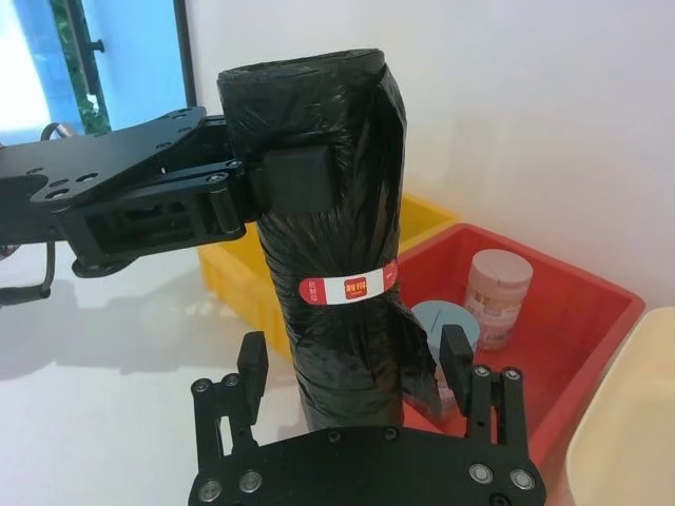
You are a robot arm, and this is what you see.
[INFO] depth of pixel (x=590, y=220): 40 cm
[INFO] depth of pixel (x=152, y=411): 31 cm
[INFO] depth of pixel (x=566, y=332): 38 cm
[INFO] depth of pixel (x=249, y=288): 34 cm
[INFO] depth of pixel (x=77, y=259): 11 cm
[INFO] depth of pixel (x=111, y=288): 42 cm
